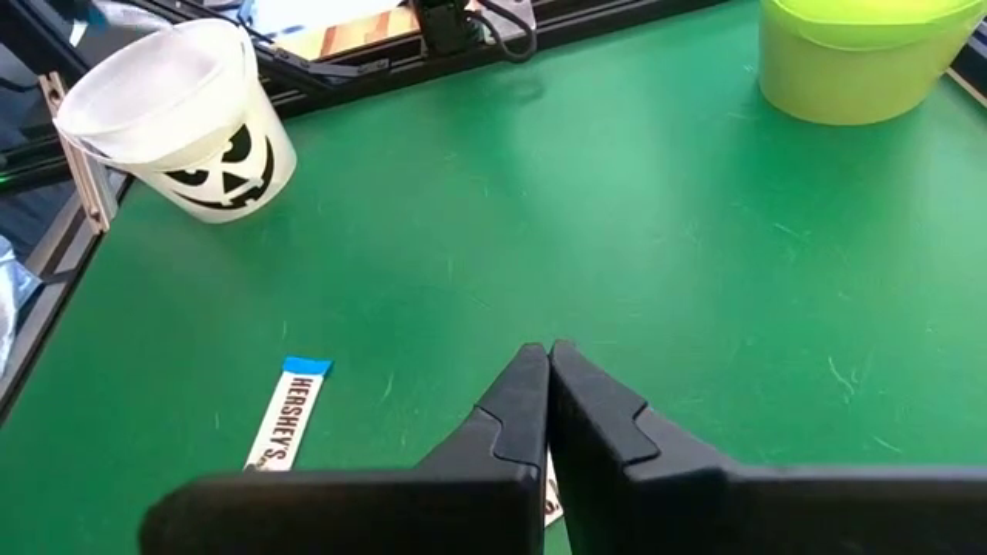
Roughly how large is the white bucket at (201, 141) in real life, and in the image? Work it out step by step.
True span ≈ 16.2 cm
Edge pixels: (137, 42), (208, 221)
Apparent span = √((208 − 137)² + (221 − 42)²) = 193 px
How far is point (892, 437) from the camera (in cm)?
23.1
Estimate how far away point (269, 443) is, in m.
0.302
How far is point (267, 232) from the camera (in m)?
0.421
